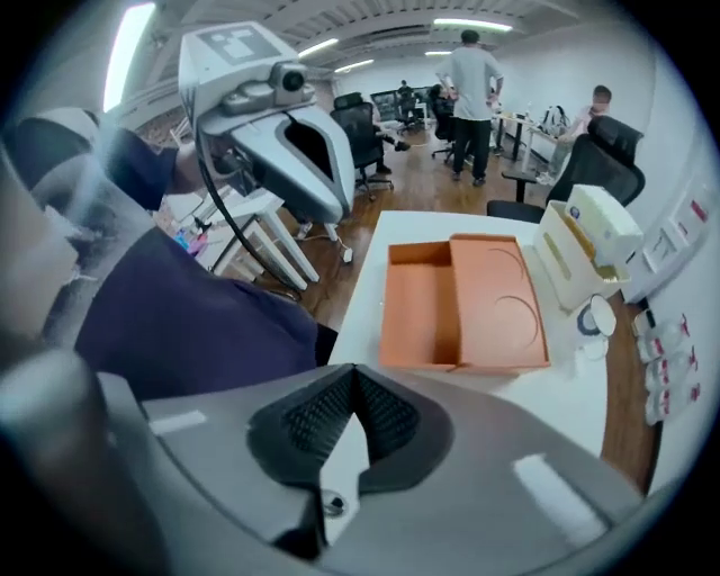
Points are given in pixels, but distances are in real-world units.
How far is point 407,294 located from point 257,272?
1.935 m

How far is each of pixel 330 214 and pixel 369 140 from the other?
78.83 inches

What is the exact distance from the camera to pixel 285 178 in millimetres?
91

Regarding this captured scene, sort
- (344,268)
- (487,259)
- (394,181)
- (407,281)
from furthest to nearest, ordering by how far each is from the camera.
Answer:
(394,181) > (344,268) > (407,281) > (487,259)

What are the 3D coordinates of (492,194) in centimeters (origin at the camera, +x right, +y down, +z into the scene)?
(137.8, -95.2, 139.6)

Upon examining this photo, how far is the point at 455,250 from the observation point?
1.024ft

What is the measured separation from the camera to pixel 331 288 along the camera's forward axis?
1.332 metres

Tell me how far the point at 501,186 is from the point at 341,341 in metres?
2.314

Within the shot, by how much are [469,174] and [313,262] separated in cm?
207.9

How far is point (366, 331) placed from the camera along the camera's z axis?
0.332 meters

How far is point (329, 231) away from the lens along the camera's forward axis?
157.0cm

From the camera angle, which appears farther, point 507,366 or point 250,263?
point 250,263

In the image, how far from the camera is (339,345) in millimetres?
329

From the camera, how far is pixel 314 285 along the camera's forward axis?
1402 mm

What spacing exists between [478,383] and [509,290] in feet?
0.543

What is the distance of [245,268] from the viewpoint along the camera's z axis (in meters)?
1.720

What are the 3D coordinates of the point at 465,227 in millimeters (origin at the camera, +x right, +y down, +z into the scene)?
(274, -150, 394)

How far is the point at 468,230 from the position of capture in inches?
15.23

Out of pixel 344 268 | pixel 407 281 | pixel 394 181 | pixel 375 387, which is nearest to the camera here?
pixel 375 387

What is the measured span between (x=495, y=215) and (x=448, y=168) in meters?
1.545

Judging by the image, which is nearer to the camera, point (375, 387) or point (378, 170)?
point (375, 387)

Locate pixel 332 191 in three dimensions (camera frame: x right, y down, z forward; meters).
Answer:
(-0.019, -0.063, 0.106)

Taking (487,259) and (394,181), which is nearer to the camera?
(487,259)
